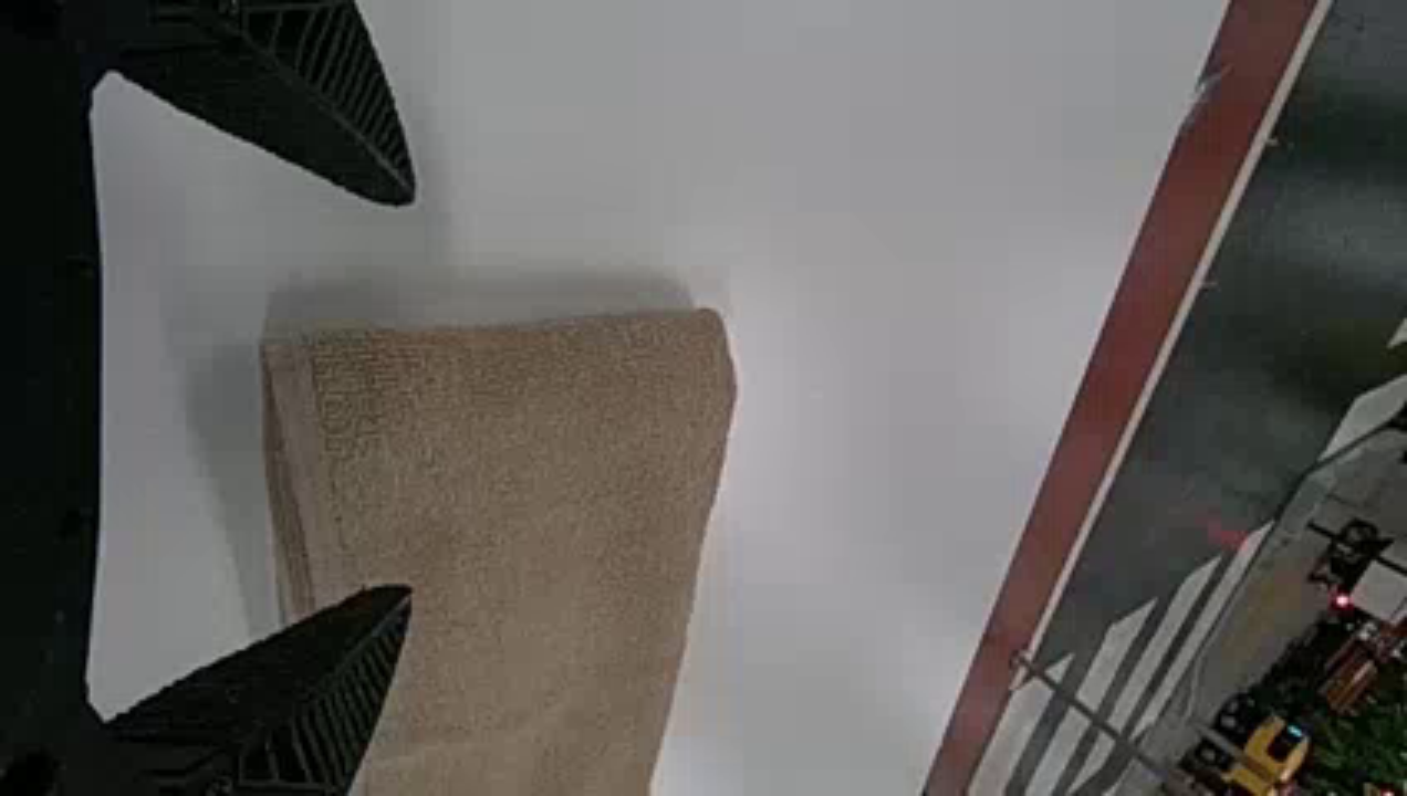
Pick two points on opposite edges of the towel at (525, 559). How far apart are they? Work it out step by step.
Actual span ≈ 16.8 cm
Edge pixels: (282, 575), (703, 548)
Apparent span = √((703 - 282)² + (575 - 548)²) = 422 px
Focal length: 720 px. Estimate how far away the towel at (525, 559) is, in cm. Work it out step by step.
Depth = focal length · actual span / apparent span = 720 · 16.8 / 422 = 28.7 cm
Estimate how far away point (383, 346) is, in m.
0.222
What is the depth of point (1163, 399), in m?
2.951
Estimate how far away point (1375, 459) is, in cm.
621.2
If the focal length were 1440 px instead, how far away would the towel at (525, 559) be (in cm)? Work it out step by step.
Depth = focal length · actual span / apparent span = 1440 · 16.8 / 422 = 57.3 cm
